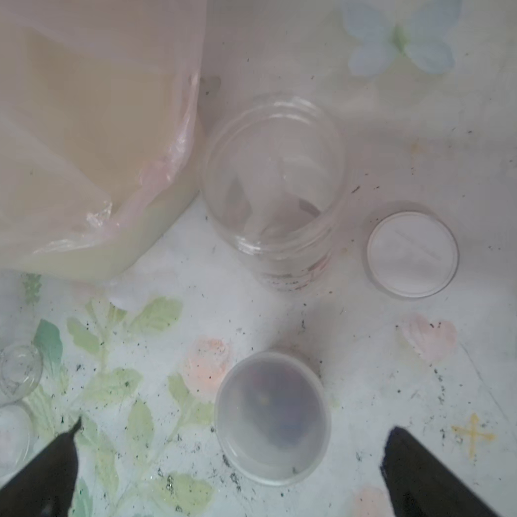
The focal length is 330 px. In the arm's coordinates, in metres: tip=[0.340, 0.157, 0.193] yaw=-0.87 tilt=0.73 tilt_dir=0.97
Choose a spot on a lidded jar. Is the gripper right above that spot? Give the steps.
Lidded jar: at (273, 416)
Where the gripper would land: (262, 405)
Gap right in the image ≈ 0.005 m
Gap up in the image ≈ -0.005 m
Image right, in the arm's axes = (cos(yaw), sin(yaw)) = (cos(-0.87), sin(-0.87)) = (0.645, -0.764)
Image up, in the arm's axes = (-sin(yaw), cos(yaw)) = (0.764, 0.645)
Move = gap right * image right + gap up * image up = 0.005 * (0.645, -0.764) + (-0.005) * (0.764, 0.645) = (-0.001, -0.007) m
Goal = tip + move = (0.340, 0.157) + (-0.001, -0.007) = (0.339, 0.150) m
Distance to move = sqrt((-0.001)^2 + (-0.007)^2) = 0.007 m
Lined up (within 0.02 m)? 0.007 < 0.02, so yes
